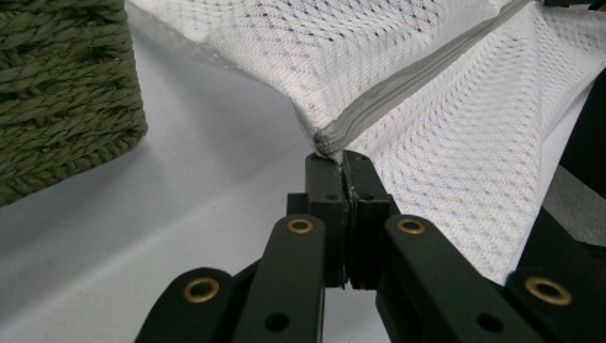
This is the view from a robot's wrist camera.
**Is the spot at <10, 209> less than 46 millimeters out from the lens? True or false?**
false

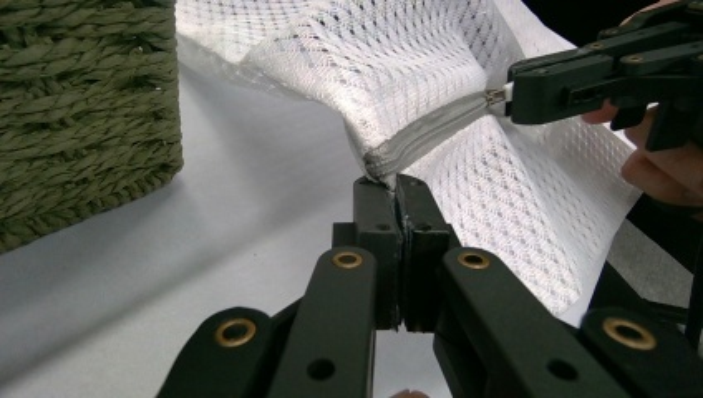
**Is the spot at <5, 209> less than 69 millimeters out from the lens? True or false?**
false

